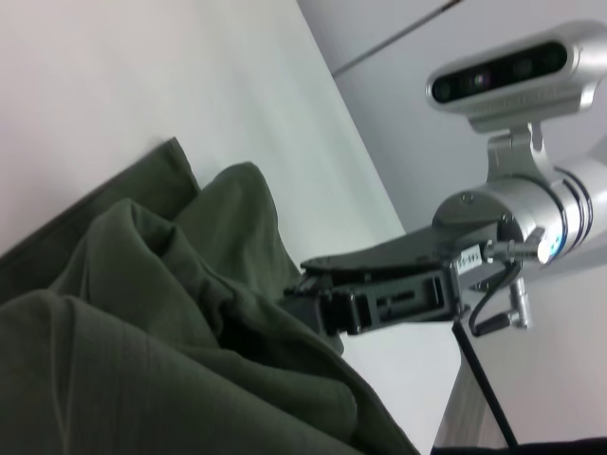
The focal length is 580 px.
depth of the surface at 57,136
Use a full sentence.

In this image, the depth of the surface at 57,136 is roughly 36.2 centimeters.

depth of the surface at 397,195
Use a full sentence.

In this image, the depth of the surface at 397,195 is roughly 84.2 centimeters.

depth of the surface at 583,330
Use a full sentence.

In this image, the depth of the surface at 583,330 is roughly 256.8 centimeters.

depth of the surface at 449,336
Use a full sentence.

In this image, the depth of the surface at 449,336 is roughly 80.4 centimeters.

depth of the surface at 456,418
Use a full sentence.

In this image, the depth of the surface at 456,418 is roughly 261.4 centimeters.

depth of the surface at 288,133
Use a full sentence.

In this image, the depth of the surface at 288,133 is roughly 63.1 centimeters.

